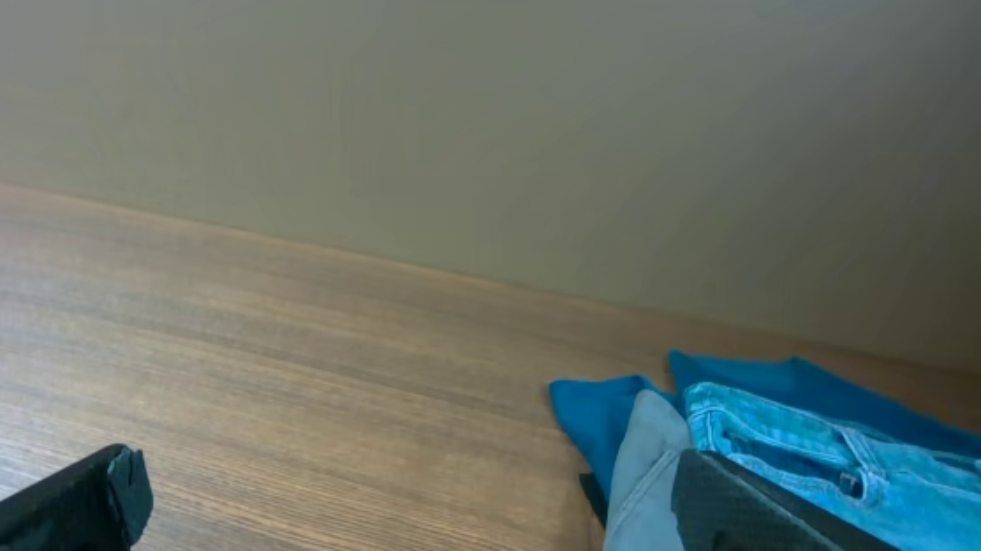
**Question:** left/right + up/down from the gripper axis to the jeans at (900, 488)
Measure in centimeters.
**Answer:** 29.4 centimeters to the right / 19.4 centimeters down

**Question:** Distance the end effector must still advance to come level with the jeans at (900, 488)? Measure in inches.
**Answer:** 7.3 inches

